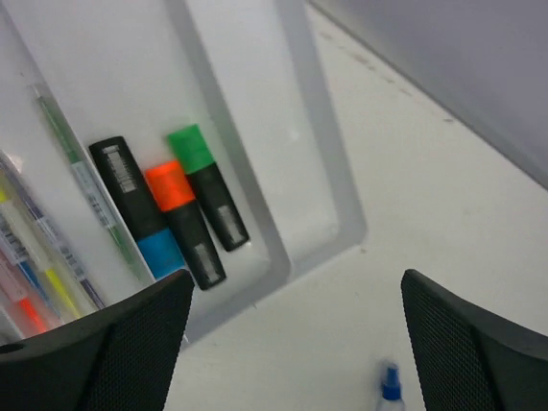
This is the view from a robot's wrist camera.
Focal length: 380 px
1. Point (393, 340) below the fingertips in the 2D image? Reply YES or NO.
YES.
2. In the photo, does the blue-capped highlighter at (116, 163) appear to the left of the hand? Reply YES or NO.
YES.
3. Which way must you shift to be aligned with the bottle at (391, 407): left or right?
It's right for the bottle at (391, 407).
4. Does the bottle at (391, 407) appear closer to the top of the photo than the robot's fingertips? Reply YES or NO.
NO.
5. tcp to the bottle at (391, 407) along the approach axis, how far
The bottle at (391, 407): 5.6 centimeters.
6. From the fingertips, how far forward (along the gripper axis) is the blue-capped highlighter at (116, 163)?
13.1 centimeters ahead.
